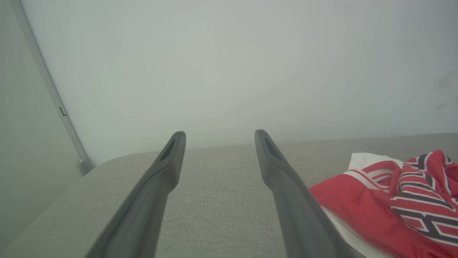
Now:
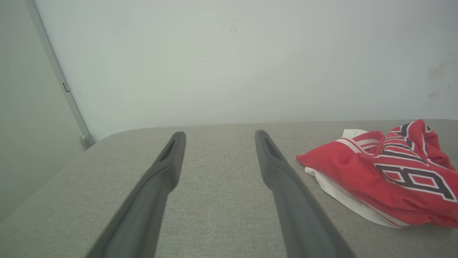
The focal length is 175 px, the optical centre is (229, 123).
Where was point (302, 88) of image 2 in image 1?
[304, 104]
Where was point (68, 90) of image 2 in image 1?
[65, 114]
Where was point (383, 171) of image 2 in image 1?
[402, 216]
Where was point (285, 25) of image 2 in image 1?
[283, 42]
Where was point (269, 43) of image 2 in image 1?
[267, 61]
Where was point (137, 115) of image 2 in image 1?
[135, 137]
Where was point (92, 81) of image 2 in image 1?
[89, 105]
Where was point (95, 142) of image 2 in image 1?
[94, 166]
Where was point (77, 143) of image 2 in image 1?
[74, 168]
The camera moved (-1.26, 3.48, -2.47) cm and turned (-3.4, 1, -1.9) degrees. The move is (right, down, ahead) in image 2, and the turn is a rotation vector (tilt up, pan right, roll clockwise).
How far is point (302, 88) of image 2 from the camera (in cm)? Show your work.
Match in image 1: (304, 104)
Lens distortion: small
Corrected for the turn = (304, 104) rotated by (3.4, -1, 1.9) degrees = (302, 96)
Shift in y = 96 - 88 = 8 px, too small to triangulate
Depth by eye ≈ 63.7 cm
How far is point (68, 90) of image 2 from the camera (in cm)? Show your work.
Match in image 1: (65, 114)
Lens distortion: too large to triangulate
Depth by eye ≈ 67.2 cm
